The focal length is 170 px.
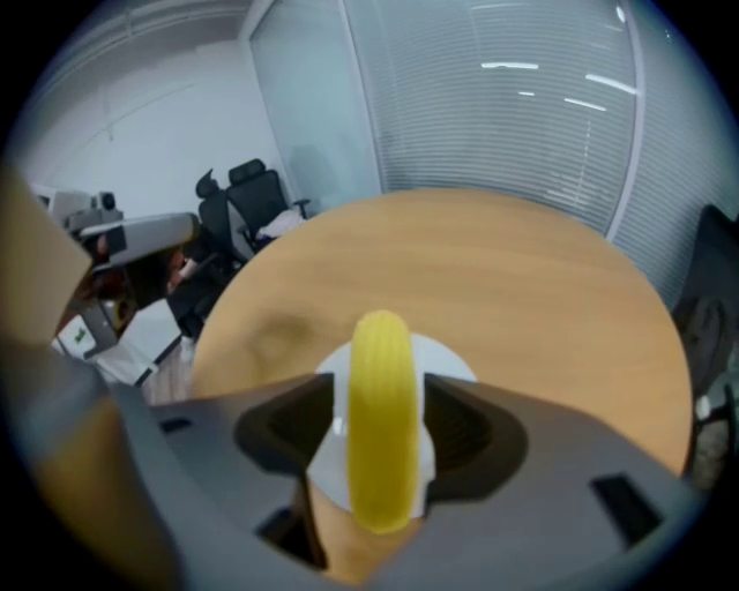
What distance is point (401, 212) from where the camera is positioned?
455 millimetres

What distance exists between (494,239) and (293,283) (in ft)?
1.254

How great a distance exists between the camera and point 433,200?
0.513 meters

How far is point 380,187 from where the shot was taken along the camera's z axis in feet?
2.910

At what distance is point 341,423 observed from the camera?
11.4 cm

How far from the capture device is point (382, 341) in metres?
0.121

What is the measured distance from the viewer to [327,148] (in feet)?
3.073

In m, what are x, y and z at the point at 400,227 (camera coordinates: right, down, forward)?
(0.061, -0.143, 0.380)

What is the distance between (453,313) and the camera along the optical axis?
0.188 metres

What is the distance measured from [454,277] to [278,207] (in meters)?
1.785

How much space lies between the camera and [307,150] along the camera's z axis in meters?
1.053

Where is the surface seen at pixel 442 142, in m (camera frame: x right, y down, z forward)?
(0.285, -0.607, 0.554)

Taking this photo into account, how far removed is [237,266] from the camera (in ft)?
3.712

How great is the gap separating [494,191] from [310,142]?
4.042 feet

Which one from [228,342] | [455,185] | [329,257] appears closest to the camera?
[228,342]

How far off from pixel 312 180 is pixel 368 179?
2.101 ft

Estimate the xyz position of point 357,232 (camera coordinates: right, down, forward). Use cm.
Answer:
(-3.8, -13.8, 40.0)

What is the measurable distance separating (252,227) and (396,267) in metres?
1.668

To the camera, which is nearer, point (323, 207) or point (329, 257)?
point (329, 257)

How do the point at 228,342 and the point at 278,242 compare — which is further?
the point at 278,242

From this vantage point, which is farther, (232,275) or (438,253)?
(232,275)

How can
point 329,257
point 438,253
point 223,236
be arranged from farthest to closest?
point 223,236 > point 329,257 > point 438,253

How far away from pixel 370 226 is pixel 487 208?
1.116ft
